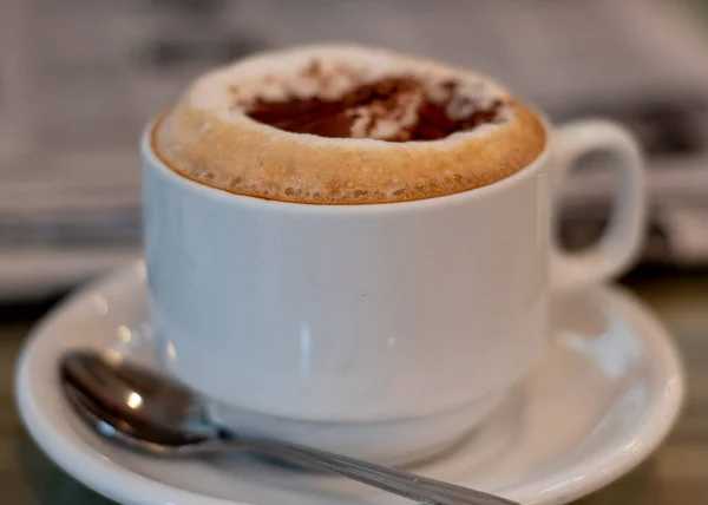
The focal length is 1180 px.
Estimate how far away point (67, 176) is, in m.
0.376
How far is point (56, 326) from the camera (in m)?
0.283
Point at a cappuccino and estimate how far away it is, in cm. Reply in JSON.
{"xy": [348, 126], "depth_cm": 24.0}
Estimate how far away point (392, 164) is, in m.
0.223
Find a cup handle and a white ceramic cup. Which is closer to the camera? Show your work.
Cup handle: at (623, 210), depth ≈ 28.4 cm
White ceramic cup: at (373, 297), depth ≈ 22.3 cm
Depths: 22.3 < 28.4
Answer: white ceramic cup
